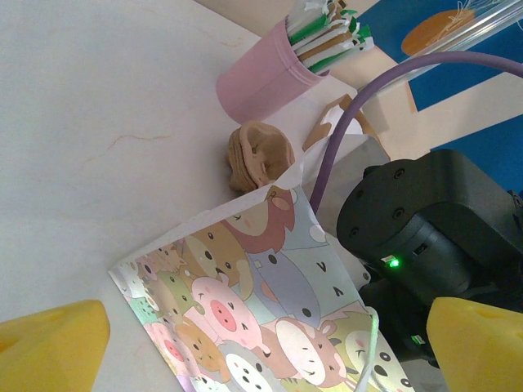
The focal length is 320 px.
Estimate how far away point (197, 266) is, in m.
0.224
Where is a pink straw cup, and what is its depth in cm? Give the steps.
Location: (267, 77)
Endpoints: (245, 53), (285, 104)
Span in the image = √((285 - 245)² + (104 - 53)²) = 65 px
Actual span ≈ 9.7 cm
Depth = focal length · actual span / span in the image = 320 · 9.7 / 65 = 47.8 cm
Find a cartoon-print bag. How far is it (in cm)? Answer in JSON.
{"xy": [248, 304], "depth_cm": 21.2}
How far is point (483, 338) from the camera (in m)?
0.072
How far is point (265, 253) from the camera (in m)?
0.182
